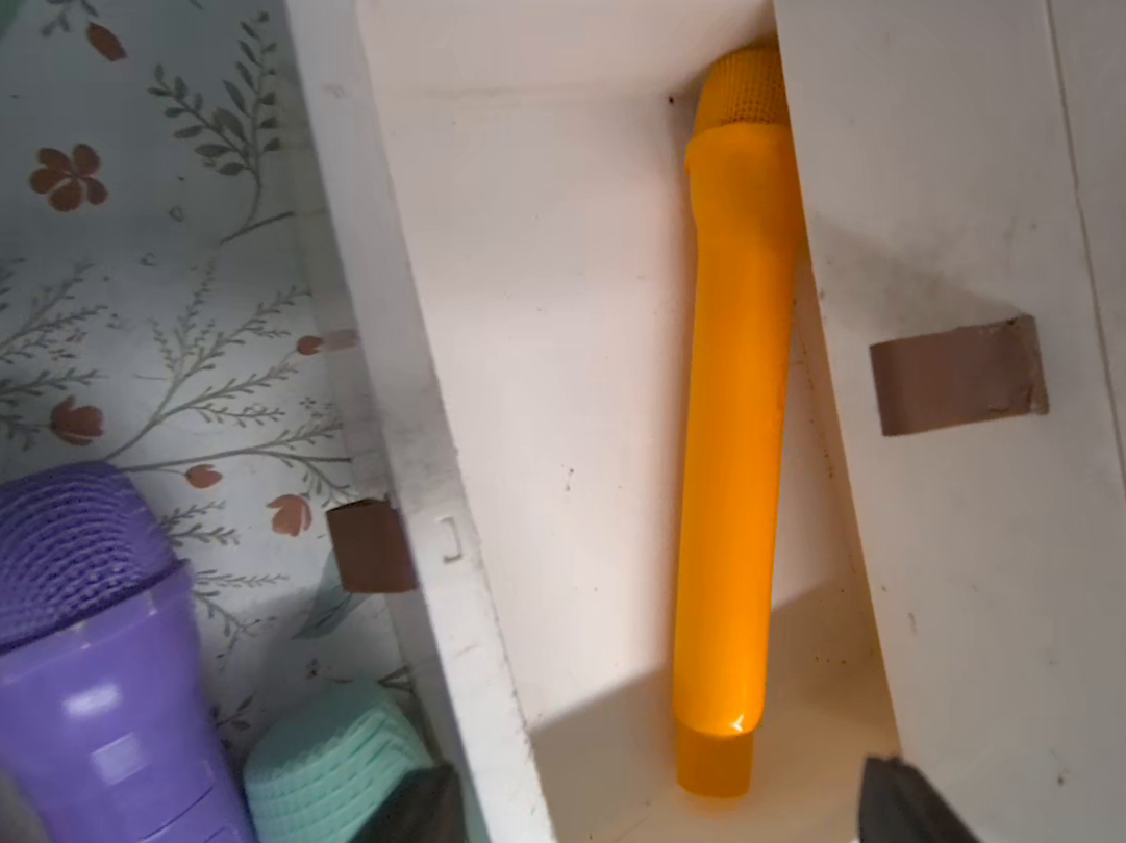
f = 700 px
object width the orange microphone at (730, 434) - 3 cm
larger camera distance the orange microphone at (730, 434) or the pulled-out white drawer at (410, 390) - the orange microphone
